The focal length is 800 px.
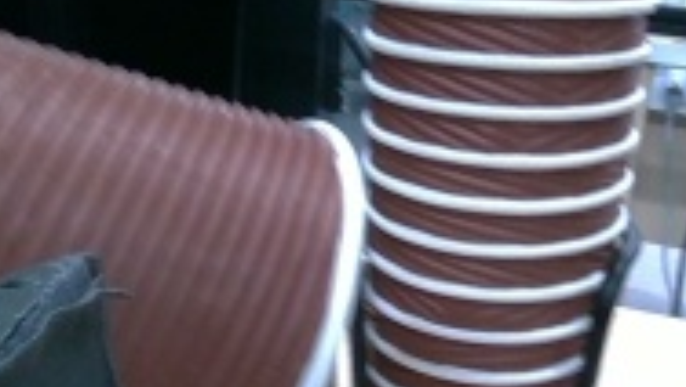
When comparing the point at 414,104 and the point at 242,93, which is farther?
the point at 242,93

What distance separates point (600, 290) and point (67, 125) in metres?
0.169

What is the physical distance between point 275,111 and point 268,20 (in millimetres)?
175

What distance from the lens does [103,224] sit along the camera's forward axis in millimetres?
127

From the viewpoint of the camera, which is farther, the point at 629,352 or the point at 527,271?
the point at 629,352

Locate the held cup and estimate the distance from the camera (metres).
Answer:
[1, 224], 0.122 metres

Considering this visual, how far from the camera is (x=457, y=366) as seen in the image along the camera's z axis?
0.243 meters

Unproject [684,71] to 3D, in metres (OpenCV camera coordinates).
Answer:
(0.616, -0.220, 1.394)

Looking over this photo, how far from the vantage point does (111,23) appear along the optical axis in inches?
58.78

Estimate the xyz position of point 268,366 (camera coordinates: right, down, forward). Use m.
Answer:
(-0.012, 0.029, 0.133)

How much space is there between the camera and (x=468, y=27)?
0.212 m

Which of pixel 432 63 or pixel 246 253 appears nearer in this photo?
pixel 246 253

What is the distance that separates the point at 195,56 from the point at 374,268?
51.28 inches

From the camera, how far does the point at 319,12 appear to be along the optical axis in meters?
1.522

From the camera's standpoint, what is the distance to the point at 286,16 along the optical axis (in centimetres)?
152.8

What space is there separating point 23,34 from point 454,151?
137.7cm

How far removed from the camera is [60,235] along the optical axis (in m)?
0.124

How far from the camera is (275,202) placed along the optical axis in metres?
0.139
